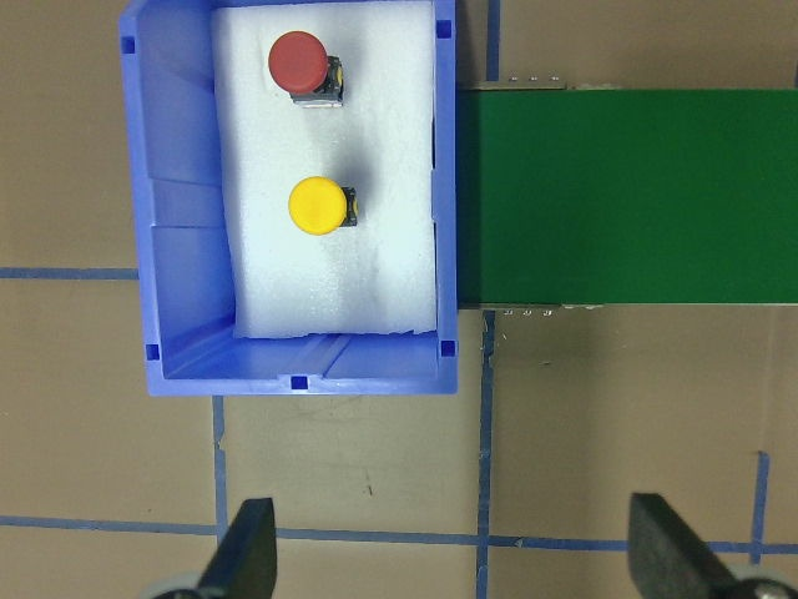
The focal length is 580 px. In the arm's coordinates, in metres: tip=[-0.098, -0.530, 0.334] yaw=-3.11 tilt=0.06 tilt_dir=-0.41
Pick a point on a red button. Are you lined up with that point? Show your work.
Red button: at (297, 56)
Spot straight below the gripper: (441, 362)
Offset right in the picture: about -0.089 m
Offset up in the picture: about 0.195 m
Picture right, in the arm's axes = (cos(yaw), sin(yaw)) = (cos(-3.11), sin(-3.11)) = (-1.000, -0.032)
Picture up, in the arm's axes = (-sin(yaw), cos(yaw)) = (0.032, -1.000)
Move = offset right * picture right + offset up * picture up = -0.089 * (-1.000, -0.032) + 0.195 * (0.032, -1.000) = (0.095, -0.192) m
Goal = tip + move = (-0.098, -0.530) + (0.095, -0.192) = (-0.003, -0.722) m
Length of the move = sqrt(0.095^2 + (-0.192)^2) = 0.214 m
Lined up (within 0.02 m)? 0.214 >= 0.02, so no
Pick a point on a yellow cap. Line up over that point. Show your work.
Yellow cap: at (317, 202)
Spot straight below the gripper: (441, 362)
Offset right in the picture: about -0.080 m
Offset up in the picture: about 0.104 m
Picture right, in the arm's axes = (cos(yaw), sin(yaw)) = (cos(-3.11), sin(-3.11)) = (-1.000, -0.032)
Picture up, in the arm's axes = (-sin(yaw), cos(yaw)) = (0.032, -1.000)
Move = offset right * picture right + offset up * picture up = -0.080 * (-1.000, -0.032) + 0.104 * (0.032, -1.000) = (0.083, -0.101) m
Goal = tip + move = (-0.098, -0.530) + (0.083, -0.101) = (-0.015, -0.631) m
Length of the move = sqrt(0.083^2 + (-0.101)^2) = 0.131 m
Already lined up (within 0.02 m)? 0.131 >= 0.02, so no
